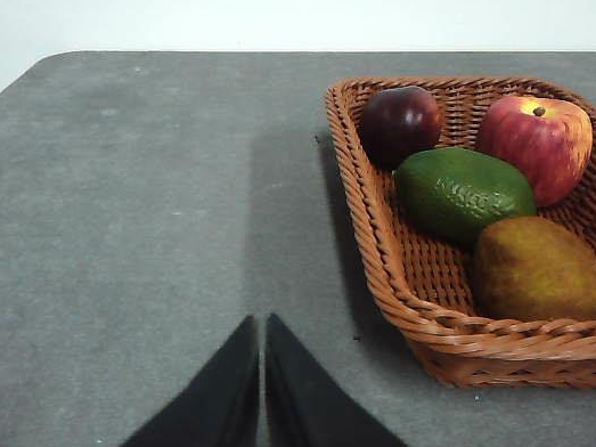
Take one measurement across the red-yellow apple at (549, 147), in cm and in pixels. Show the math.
Real span ≈ 7.2 cm
Edges: (497, 100), (582, 177)
Span in pixels = √((582 - 497)² + (177 - 100)²) = 115 px
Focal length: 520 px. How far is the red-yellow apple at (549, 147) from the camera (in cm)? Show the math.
Distance = focal length · real span / span in pixels = 520 · 7.2 / 115 = 32.6 cm
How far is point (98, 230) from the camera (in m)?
0.355
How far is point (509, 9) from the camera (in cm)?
69.0
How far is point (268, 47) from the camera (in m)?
0.704
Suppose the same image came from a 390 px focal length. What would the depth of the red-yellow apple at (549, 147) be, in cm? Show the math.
Distance = focal length · real span / span in pixels = 390 · 7.2 / 115 = 24.4 cm
